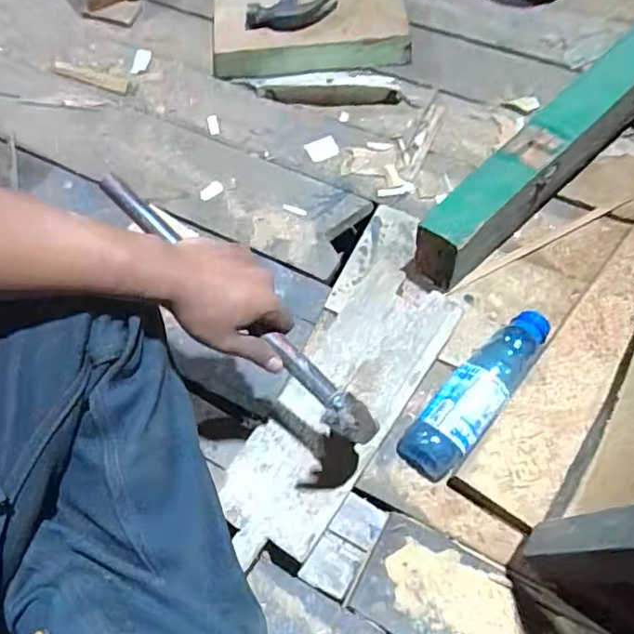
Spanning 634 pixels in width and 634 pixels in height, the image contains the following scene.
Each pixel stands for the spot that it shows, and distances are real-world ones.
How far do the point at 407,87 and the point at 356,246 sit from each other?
0.270 metres

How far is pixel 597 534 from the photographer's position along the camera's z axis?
1.555ft

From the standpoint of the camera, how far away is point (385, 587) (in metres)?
0.604

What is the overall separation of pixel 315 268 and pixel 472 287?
19.3 cm

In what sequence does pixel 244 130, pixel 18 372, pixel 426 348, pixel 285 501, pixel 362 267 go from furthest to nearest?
1. pixel 244 130
2. pixel 362 267
3. pixel 426 348
4. pixel 285 501
5. pixel 18 372

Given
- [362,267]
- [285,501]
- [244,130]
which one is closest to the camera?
[285,501]

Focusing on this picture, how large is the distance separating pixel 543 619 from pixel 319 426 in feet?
0.946

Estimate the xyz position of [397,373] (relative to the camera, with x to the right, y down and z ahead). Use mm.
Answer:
(82, 62, 644)

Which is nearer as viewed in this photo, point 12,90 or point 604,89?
point 604,89

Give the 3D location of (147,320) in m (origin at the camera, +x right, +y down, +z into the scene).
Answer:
(-0.146, 0.003, 0.485)

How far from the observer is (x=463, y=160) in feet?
2.729

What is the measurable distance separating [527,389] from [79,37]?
0.870 meters

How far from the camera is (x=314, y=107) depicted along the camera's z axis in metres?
0.878

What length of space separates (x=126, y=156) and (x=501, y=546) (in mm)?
689

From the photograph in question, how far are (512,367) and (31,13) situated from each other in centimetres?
94.8

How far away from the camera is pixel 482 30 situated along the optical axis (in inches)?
36.36

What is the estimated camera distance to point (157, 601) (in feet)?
1.518

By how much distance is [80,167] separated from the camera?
0.823m

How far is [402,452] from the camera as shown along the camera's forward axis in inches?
25.63

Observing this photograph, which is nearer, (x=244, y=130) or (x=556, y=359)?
(x=556, y=359)

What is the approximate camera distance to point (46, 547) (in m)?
0.469

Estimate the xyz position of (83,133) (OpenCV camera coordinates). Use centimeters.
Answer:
(-34.8, -27.0, 84.1)

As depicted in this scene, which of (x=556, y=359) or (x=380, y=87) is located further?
(x=380, y=87)
